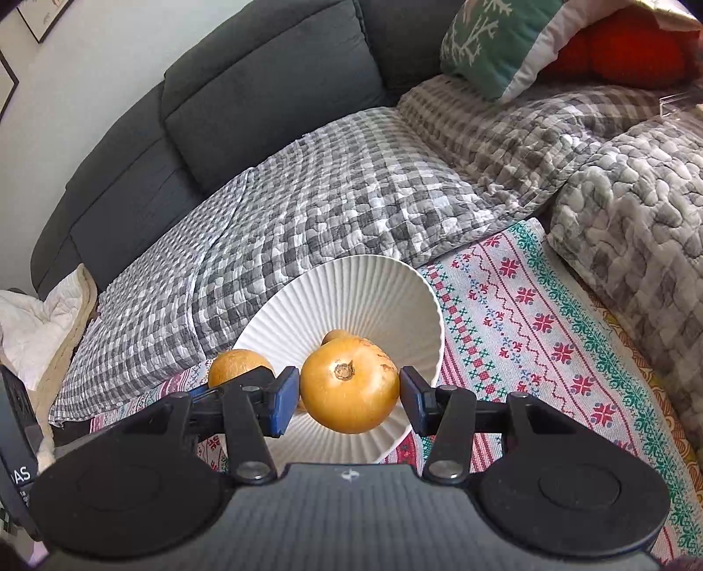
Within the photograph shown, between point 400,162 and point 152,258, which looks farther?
point 152,258

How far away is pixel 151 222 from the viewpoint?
0.811m

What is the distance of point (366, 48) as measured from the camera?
0.570 metres

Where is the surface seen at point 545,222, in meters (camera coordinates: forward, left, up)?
(0.229, -0.162, 0.063)

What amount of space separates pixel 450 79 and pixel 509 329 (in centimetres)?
55.0

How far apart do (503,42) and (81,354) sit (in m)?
1.034

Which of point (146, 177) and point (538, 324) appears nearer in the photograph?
point (538, 324)

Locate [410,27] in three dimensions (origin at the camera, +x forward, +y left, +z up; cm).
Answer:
(52.1, -13.3, 58.9)

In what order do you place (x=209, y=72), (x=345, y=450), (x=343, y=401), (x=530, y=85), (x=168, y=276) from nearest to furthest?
1. (x=343, y=401)
2. (x=345, y=450)
3. (x=530, y=85)
4. (x=168, y=276)
5. (x=209, y=72)

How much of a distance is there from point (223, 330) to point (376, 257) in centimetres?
20.7

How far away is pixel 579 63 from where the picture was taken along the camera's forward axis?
23.9cm

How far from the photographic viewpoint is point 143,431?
68 mm

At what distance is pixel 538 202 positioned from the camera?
0.228 metres

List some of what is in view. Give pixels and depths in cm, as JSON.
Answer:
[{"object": "red-and-green patterned cloth", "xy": [527, 334], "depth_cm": 20.5}]

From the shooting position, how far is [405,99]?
1.953ft

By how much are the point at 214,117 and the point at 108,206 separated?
0.482 m

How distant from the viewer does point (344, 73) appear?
58.8 centimetres

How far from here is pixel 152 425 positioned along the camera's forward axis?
72mm
